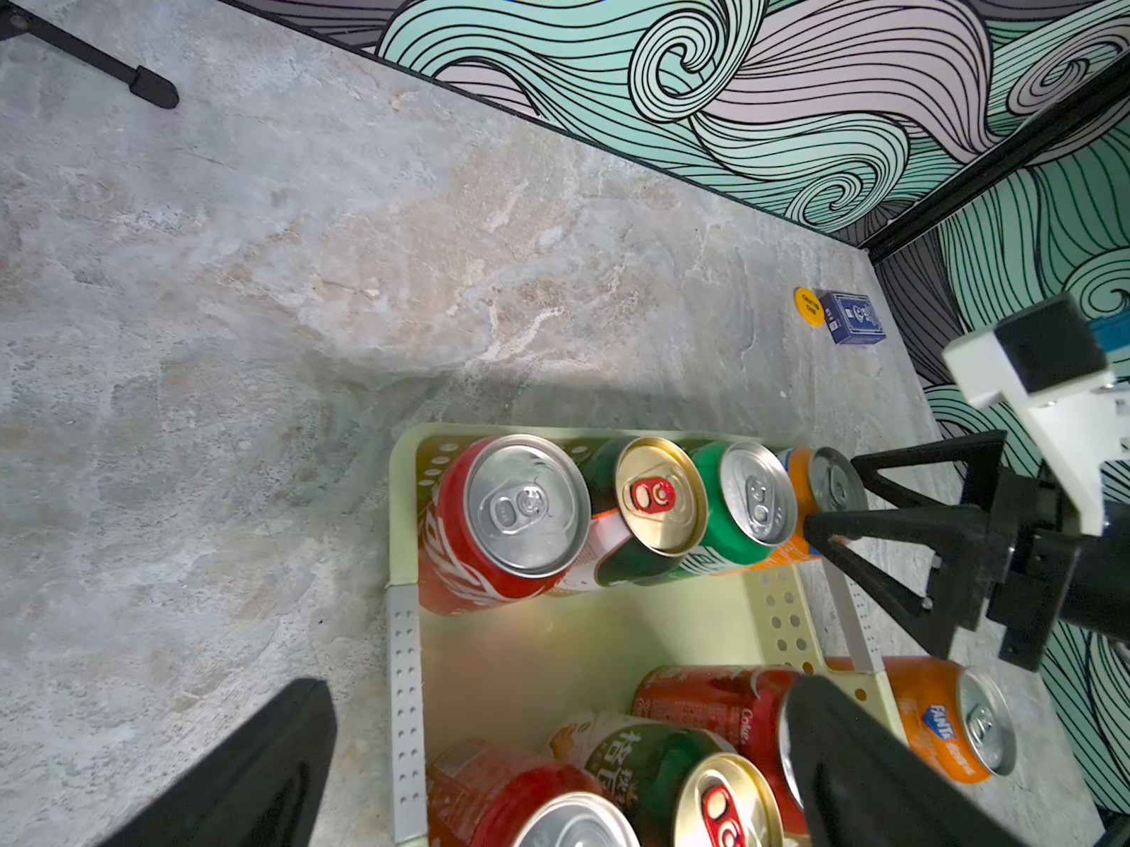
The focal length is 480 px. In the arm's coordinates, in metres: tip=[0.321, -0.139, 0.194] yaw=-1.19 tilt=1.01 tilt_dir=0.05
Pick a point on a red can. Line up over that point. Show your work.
Red can: at (729, 701)
Spot straight below the gripper: (395, 690)
Gap right in the image: about 0.142 m
Gap up in the image: about -0.005 m
Image right, in the arm's axes = (cos(yaw), sin(yaw)) = (cos(-1.19), sin(-1.19)) = (0.372, -0.928)
Image up, in the arm's axes = (-sin(yaw), cos(yaw)) = (0.928, 0.372)
Move = gap right * image right + gap up * image up = 0.142 * (0.372, -0.928) + (-0.005) * (0.928, 0.372) = (0.048, -0.134) m
New position = tip + move = (0.321, -0.139) + (0.048, -0.134) = (0.369, -0.273) m
Distance to move = sqrt(0.048^2 + (-0.134)^2) = 0.142 m
Lined up to begin with (within 0.02 m)? 0.142 >= 0.02, so no
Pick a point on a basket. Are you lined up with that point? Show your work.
Basket: at (583, 645)
Spot straight below the gripper: (395, 690)
Gap right in the image: about 0.110 m
Gap up in the image: about 0.022 m
Image right, in the arm's axes = (cos(yaw), sin(yaw)) = (cos(-1.19), sin(-1.19)) = (0.372, -0.928)
Image up, in the arm's axes = (-sin(yaw), cos(yaw)) = (0.928, 0.372)
Move = gap right * image right + gap up * image up = 0.110 * (0.372, -0.928) + 0.022 * (0.928, 0.372) = (0.061, -0.094) m
New position = tip + move = (0.321, -0.139) + (0.061, -0.094) = (0.382, -0.233) m
Distance to move = sqrt(0.061^2 + (-0.094)^2) = 0.112 m
Lined up (within 0.02 m)? 0.112 >= 0.02, so no
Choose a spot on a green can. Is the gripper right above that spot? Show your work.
Green can: at (668, 769)
Spot straight below the gripper: (395, 690)
Gap right in the image: about 0.087 m
Gap up in the image: about -0.026 m
Image right, in the arm's axes = (cos(yaw), sin(yaw)) = (cos(-1.19), sin(-1.19)) = (0.372, -0.928)
Image up, in the arm's axes = (-sin(yaw), cos(yaw)) = (0.928, 0.372)
Move = gap right * image right + gap up * image up = 0.087 * (0.372, -0.928) + (-0.026) * (0.928, 0.372) = (0.008, -0.090) m
New position = tip + move = (0.321, -0.139) + (0.008, -0.090) = (0.329, -0.229) m
Distance to move = sqrt(0.008^2 + (-0.090)^2) = 0.090 m
Lined up (within 0.02 m)? 0.090 >= 0.02, so no
